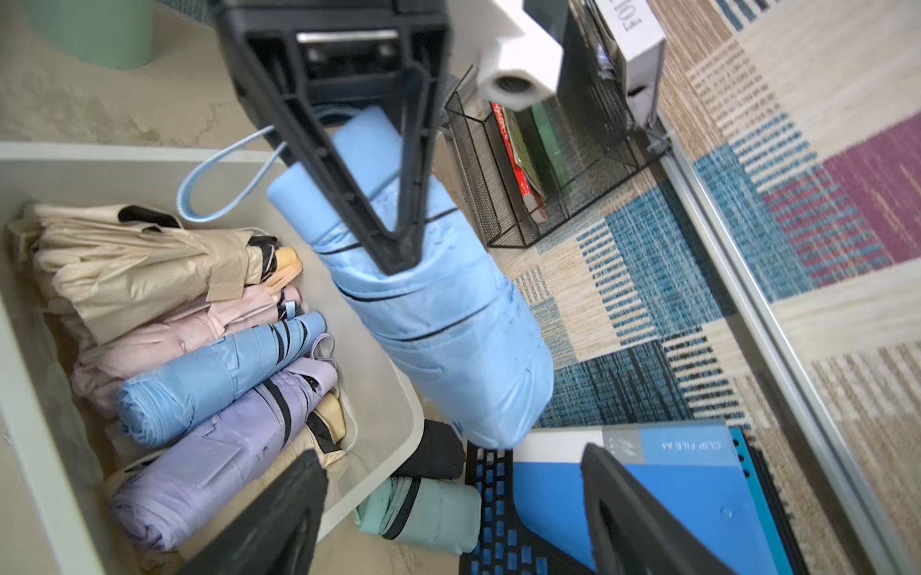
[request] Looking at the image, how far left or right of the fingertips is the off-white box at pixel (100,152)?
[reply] 244 millimetres left
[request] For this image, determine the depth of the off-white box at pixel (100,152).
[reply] 220 millimetres
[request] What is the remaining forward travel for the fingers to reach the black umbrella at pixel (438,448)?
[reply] 231 millimetres
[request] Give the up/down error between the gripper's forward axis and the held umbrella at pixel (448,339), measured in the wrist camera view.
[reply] 3 millimetres up
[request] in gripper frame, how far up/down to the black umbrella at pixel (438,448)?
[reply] 284 millimetres down
